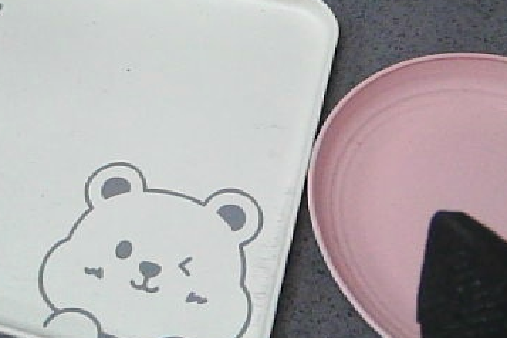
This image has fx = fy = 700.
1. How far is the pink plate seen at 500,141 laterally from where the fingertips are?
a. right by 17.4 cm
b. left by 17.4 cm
a
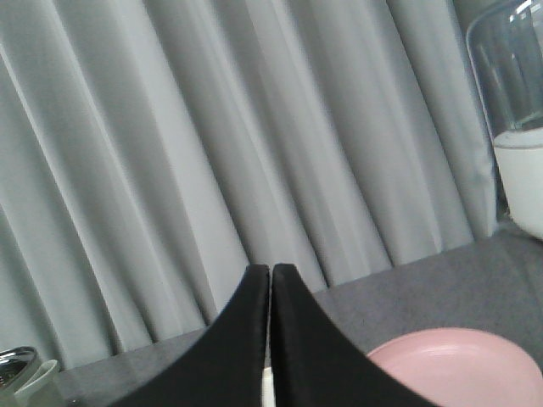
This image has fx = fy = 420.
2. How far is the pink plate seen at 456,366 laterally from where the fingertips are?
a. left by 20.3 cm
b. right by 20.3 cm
b
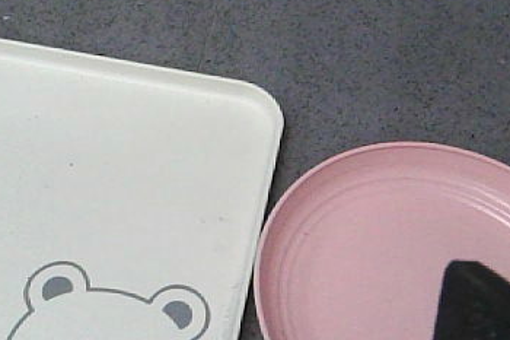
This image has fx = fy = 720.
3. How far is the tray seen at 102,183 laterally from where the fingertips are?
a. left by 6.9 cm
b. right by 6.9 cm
a
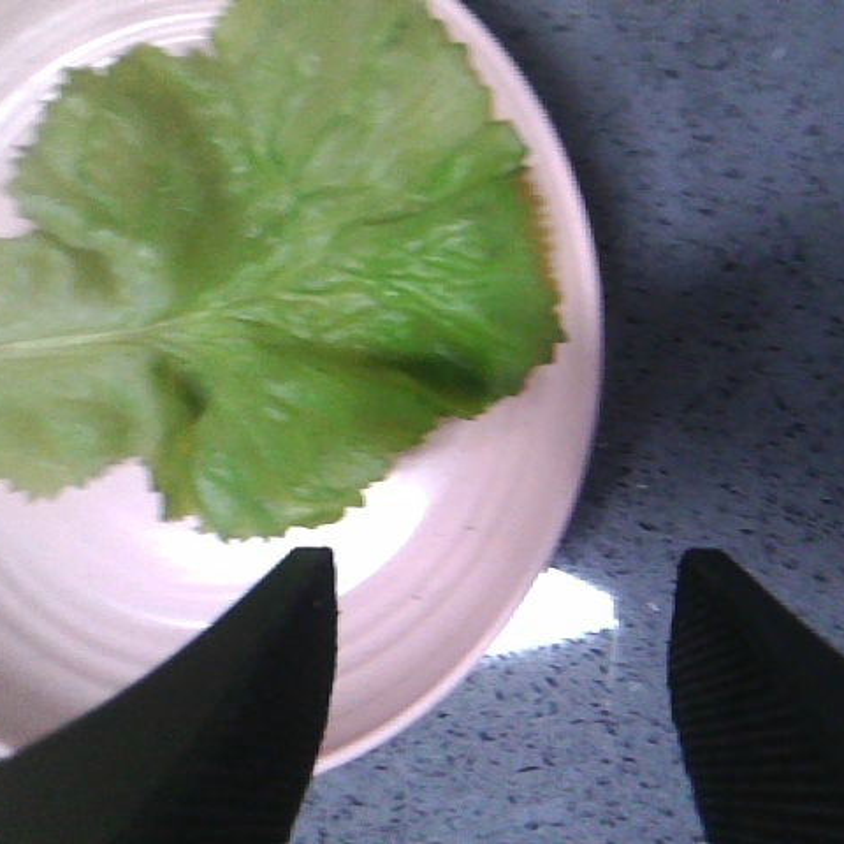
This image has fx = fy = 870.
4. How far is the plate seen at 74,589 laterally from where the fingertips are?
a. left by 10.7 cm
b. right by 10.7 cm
a
